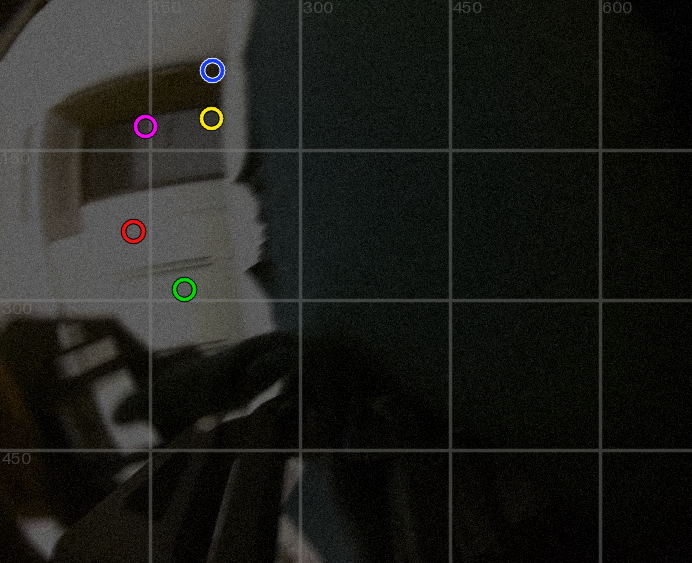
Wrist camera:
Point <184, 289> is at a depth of 207 cm.
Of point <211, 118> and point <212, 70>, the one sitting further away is point <211, 118>.
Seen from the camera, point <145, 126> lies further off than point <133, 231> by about 73 cm.
